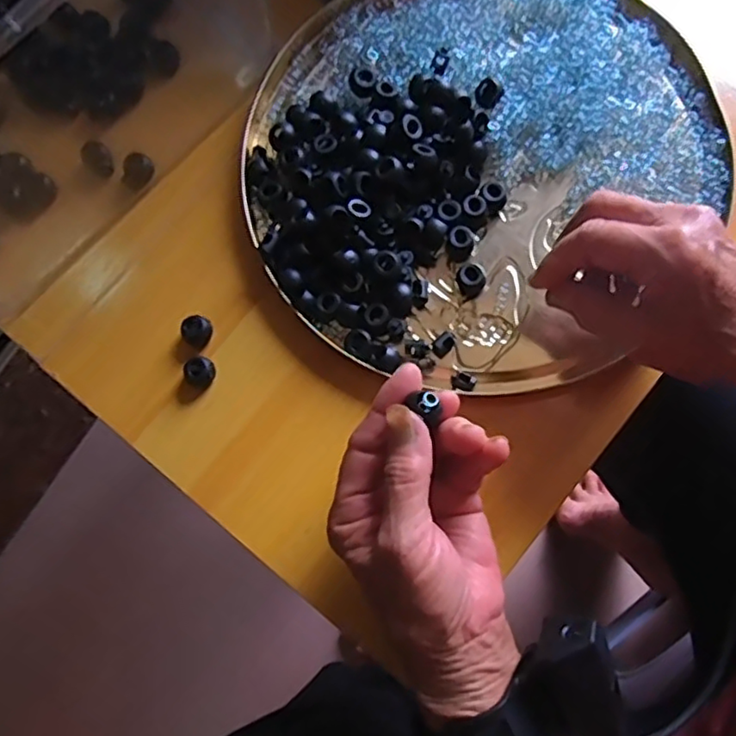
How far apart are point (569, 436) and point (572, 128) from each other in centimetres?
19.2

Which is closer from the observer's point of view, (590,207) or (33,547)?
(590,207)

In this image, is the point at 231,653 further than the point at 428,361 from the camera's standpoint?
Yes

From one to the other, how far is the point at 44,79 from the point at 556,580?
0.761 meters

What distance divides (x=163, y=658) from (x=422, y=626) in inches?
34.10

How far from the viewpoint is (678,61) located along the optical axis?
1.304 feet

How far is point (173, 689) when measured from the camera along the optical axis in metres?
0.967

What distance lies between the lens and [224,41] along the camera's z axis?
0.439m

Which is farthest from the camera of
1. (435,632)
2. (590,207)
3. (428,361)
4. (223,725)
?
(223,725)

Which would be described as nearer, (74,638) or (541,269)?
(541,269)

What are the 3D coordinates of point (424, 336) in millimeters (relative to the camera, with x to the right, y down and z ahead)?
(36, -18, 371)

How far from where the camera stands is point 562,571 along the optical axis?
0.812 meters

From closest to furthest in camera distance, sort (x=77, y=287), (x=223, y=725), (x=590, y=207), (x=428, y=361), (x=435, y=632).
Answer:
(x=435, y=632)
(x=590, y=207)
(x=428, y=361)
(x=77, y=287)
(x=223, y=725)

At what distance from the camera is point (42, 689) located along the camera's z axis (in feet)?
3.134

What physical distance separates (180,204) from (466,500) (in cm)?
26.0

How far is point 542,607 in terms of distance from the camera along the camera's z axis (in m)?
0.787

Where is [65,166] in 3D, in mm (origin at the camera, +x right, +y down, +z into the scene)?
(-189, -126, 429)

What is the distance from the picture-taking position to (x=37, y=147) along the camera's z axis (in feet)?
1.426

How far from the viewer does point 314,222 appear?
14.89 inches

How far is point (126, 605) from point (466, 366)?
84.4cm

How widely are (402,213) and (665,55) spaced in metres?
0.204

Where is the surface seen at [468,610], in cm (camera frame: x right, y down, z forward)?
(4.7, 11.1, 27.0)

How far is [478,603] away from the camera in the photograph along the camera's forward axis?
10.96 inches
